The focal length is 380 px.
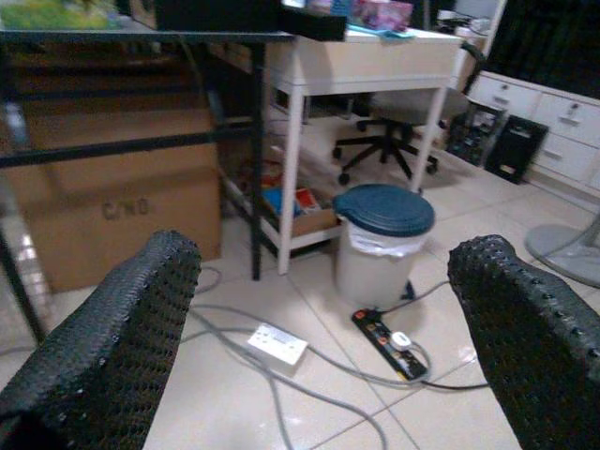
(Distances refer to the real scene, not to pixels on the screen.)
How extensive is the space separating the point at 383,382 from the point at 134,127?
84.7 centimetres

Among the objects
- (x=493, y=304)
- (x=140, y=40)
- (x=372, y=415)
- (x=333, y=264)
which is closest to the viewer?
(x=493, y=304)

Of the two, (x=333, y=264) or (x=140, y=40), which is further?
(x=333, y=264)

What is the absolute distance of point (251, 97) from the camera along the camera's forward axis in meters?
0.888

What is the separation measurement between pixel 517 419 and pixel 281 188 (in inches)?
47.59

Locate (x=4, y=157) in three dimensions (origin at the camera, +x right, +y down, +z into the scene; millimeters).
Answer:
(-551, -118, 700)

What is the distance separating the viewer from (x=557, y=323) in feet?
0.209

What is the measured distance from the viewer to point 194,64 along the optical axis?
82.8cm

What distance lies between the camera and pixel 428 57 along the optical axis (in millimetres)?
1065

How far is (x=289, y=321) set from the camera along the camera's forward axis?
103.2 centimetres

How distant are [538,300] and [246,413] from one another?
86.1cm

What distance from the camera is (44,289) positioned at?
1.019 metres

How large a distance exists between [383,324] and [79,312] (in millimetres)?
1023

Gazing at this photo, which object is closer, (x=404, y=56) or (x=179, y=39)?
(x=179, y=39)

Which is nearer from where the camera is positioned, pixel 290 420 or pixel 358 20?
pixel 290 420

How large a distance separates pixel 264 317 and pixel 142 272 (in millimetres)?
1000

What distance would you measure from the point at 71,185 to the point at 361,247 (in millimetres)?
724

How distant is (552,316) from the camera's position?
65 mm

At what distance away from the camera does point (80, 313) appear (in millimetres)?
63

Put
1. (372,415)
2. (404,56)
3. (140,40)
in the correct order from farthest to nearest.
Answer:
(404,56) > (372,415) > (140,40)

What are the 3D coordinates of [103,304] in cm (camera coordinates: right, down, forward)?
(-3.4, 1.4, 6.5)

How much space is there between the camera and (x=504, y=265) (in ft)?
0.264

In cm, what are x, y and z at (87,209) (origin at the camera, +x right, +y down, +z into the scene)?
(-53.5, -3.0, 94.8)
